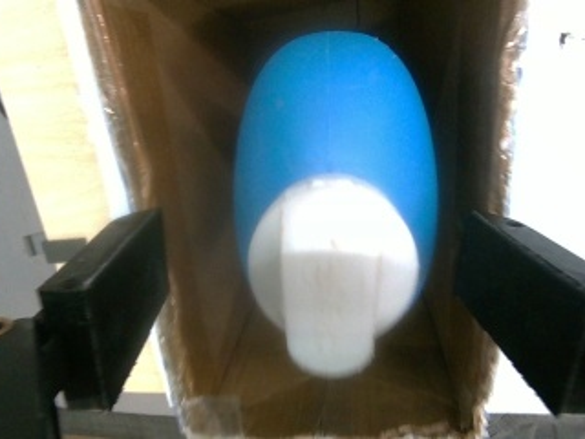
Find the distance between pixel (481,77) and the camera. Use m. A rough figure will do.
It's roughly 0.10 m from the lens.
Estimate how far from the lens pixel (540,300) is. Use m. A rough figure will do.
0.07 m, roughly.
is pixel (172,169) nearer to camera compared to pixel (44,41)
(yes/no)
yes
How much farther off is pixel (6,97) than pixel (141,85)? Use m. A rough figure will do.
By about 0.18 m.
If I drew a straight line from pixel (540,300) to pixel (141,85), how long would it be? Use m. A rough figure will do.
0.11 m
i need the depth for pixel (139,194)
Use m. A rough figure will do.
Estimated at 0.10 m.
